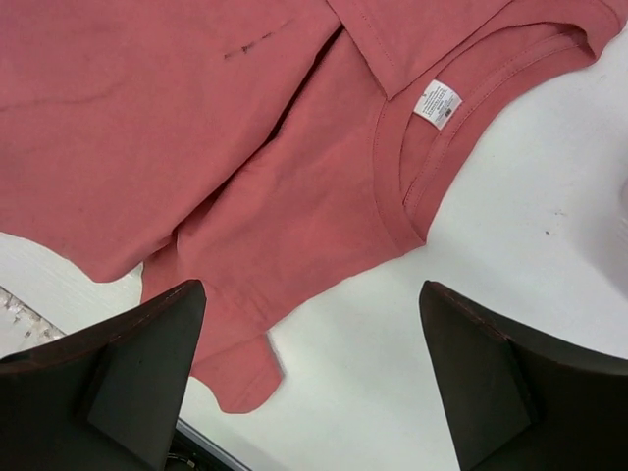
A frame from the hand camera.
What's the range from the camera to the spot at pixel (432, 37) (cm)? Digits only. 26.3
Is the spot at pixel (34, 236) further away from the camera than the spot at pixel (363, 37)? True or false? true
Compute the depth of the spot at pixel (414, 151) in camera coordinates. I need it in cm. Digits only. 28.0
